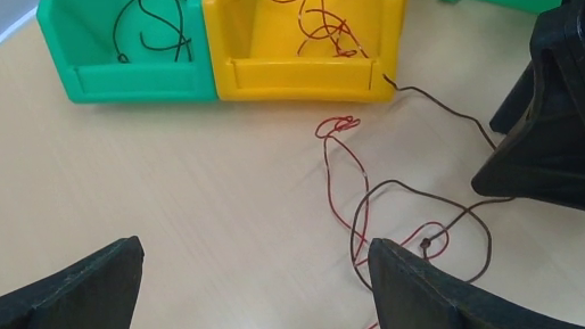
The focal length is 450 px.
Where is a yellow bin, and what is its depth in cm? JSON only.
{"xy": [260, 21], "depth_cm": 35.1}
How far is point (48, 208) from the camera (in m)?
0.353
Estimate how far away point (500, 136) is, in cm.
29.5
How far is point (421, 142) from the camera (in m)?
0.305
